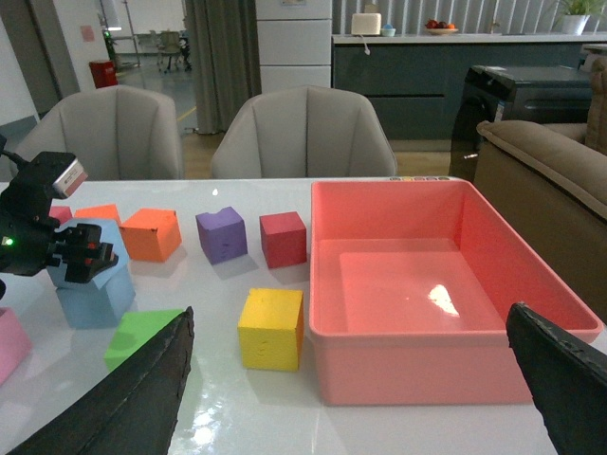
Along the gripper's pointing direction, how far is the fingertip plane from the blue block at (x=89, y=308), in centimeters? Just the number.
26.3

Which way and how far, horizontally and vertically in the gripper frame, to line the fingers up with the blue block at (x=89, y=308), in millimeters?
264 left, 232 down

